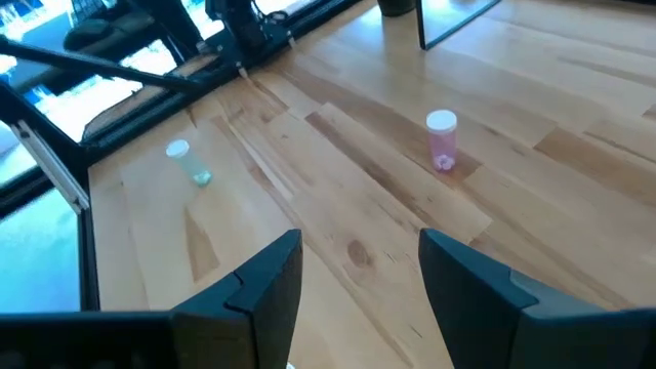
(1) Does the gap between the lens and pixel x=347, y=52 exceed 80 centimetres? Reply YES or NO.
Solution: NO
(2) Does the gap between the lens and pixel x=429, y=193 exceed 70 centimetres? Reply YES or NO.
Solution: NO
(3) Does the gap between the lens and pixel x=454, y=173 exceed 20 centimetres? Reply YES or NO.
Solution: YES
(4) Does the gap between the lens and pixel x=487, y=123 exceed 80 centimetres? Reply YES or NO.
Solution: NO
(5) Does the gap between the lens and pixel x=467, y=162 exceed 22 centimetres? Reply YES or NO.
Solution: YES
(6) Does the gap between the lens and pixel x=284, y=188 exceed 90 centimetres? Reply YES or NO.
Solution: NO
